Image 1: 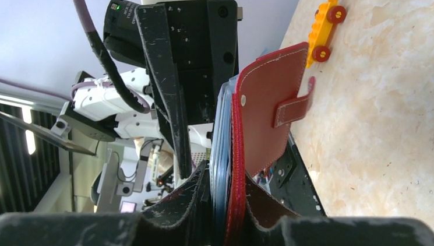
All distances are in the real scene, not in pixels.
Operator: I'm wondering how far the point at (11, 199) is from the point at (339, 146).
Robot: 4153 millimeters
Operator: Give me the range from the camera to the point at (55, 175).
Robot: 4177 millimeters
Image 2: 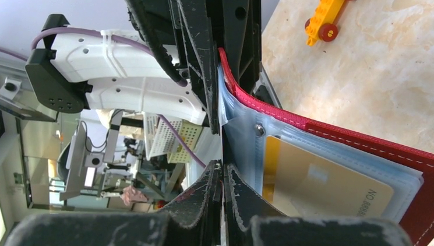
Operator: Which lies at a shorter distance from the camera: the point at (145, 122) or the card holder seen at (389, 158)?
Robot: the card holder seen at (389, 158)
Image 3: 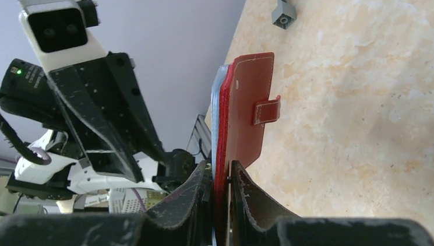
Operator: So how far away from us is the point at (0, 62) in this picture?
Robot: 644 millimeters
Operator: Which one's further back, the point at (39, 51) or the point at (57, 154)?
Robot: the point at (57, 154)
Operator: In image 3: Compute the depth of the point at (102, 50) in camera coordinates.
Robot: 262 millimeters
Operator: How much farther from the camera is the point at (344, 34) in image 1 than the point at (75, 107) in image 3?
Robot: 174 millimeters
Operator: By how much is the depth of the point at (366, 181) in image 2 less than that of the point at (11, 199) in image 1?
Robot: 3175 millimeters
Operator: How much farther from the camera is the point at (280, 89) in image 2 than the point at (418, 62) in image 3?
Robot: 271 millimeters
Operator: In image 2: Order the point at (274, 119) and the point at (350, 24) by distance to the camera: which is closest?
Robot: the point at (274, 119)
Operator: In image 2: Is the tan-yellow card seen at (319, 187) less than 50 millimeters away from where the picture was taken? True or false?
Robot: false
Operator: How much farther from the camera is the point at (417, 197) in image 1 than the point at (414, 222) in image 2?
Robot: 126 millimeters
